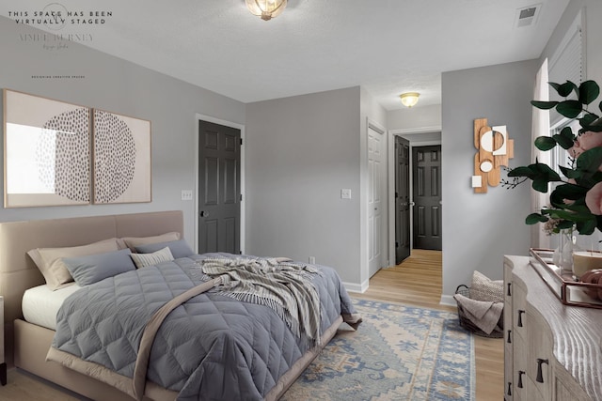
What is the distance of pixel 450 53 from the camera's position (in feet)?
10.4

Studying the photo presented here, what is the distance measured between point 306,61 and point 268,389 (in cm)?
289

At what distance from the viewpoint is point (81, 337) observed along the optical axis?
1932 millimetres

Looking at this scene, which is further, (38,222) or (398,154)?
(398,154)

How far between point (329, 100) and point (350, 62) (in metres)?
0.94

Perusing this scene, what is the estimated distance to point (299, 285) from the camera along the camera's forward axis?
2344 mm

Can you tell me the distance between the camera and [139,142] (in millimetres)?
3432

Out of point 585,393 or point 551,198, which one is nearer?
point 585,393

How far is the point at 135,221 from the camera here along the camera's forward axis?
10.7ft

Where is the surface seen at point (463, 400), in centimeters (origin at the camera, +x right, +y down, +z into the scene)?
(97, 120, 200)

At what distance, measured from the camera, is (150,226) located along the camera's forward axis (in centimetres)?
340

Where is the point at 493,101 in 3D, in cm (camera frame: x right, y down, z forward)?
(198, -101, 344)

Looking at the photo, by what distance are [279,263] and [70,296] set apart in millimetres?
1512

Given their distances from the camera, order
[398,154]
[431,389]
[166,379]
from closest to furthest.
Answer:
[166,379] < [431,389] < [398,154]

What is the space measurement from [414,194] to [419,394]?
218 inches

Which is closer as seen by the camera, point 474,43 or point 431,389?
point 431,389

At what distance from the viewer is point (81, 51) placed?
9.63ft

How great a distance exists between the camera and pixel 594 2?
185cm

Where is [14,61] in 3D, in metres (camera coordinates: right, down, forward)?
(-2.16, -1.05, 2.53)

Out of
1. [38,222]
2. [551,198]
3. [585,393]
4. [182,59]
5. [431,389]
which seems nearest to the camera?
[585,393]

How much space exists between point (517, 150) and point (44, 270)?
427 cm

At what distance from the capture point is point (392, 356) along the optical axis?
253cm

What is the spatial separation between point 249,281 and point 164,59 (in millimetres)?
2392
